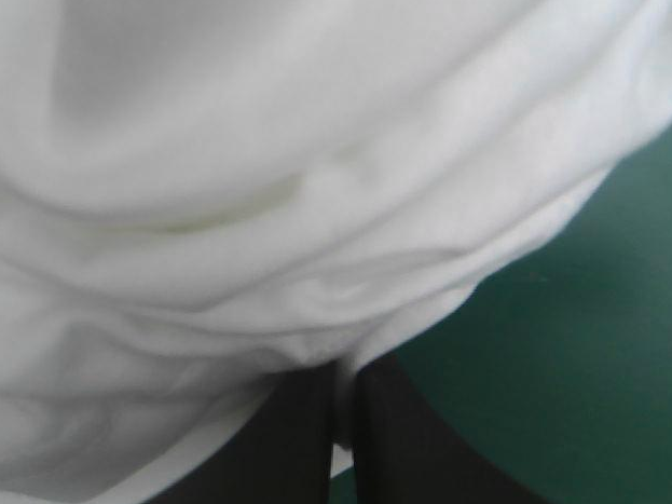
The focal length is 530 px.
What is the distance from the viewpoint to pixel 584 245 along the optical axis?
0.325 ft

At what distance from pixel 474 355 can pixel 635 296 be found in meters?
0.033

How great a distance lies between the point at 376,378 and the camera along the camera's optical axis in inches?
3.81

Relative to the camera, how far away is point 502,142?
83 millimetres

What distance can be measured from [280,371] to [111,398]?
1.22 inches

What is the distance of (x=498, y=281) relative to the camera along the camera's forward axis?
0.105 metres

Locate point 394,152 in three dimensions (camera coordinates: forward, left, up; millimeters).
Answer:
(77, -9, 15)

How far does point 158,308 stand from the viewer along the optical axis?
8.4 cm

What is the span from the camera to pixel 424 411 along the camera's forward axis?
87mm

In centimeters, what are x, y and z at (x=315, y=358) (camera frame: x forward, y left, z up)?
(10.0, 0.4, -2.0)

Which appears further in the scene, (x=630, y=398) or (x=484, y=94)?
(x=630, y=398)

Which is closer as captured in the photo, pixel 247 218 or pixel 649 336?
pixel 247 218

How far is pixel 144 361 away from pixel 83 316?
0.044ft

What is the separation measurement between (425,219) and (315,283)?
2.1cm

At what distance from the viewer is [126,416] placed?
10.5 cm

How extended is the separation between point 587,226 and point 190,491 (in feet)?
0.258

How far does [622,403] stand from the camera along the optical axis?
0.112 m

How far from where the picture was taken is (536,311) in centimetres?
10.6

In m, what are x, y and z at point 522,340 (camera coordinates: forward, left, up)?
(0.108, -0.038, -0.018)

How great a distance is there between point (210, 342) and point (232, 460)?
0.026 meters

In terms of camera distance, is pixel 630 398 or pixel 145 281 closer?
pixel 145 281
